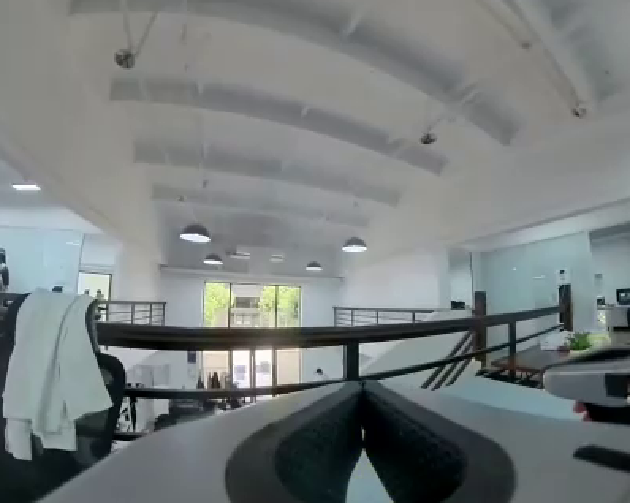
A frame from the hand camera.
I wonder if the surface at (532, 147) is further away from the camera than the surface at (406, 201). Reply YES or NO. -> NO.
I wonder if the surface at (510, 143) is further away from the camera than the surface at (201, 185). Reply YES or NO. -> NO.
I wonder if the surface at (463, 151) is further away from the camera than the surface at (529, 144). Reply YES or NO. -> YES.
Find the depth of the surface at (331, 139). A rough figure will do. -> 369 cm.
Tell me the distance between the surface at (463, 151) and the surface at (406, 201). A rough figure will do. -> 174 cm.
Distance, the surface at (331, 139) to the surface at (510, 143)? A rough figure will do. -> 289 cm.
